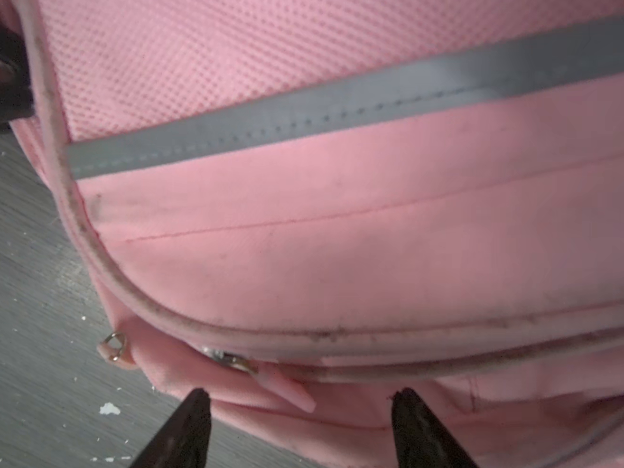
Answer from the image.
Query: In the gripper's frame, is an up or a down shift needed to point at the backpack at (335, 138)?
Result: Up.
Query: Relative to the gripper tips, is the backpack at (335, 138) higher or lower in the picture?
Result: Higher.
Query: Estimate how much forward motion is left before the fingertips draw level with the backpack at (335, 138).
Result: 1.5 cm.
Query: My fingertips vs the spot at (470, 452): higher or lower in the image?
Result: Higher.
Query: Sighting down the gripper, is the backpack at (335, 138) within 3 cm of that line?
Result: No.
